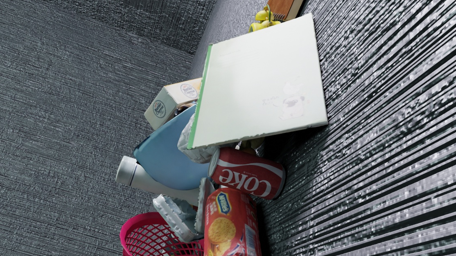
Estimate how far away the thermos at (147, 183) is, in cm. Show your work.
Edge pixels: (117, 168), (200, 193)
Actual size across the line of sight ≈ 20.8 cm
Apparent size = √((200 - 117)² + (193 - 168)²) = 87 px
Focal length ≈ 380 px
Distance = focal length × actual size / apparent size = 380 × 20.8 / 87 = 90.9 cm
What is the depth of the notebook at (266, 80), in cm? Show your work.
Edge pixels: (187, 143), (327, 118)
Actual size across the line of sight ≈ 20.8 cm
Apparent size = √((327 - 187)² + (143 - 118)²) = 142 px
Distance = focal length × actual size / apparent size = 380 × 20.8 / 142 = 55.7 cm
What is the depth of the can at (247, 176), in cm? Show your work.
Edge pixels: (210, 161), (284, 185)
Actual size across the line of sight ≈ 10.6 cm
Apparent size = √((284 - 210)² + (185 - 161)²) = 78 px
Distance = focal length × actual size / apparent size = 380 × 10.6 / 78 = 51.6 cm
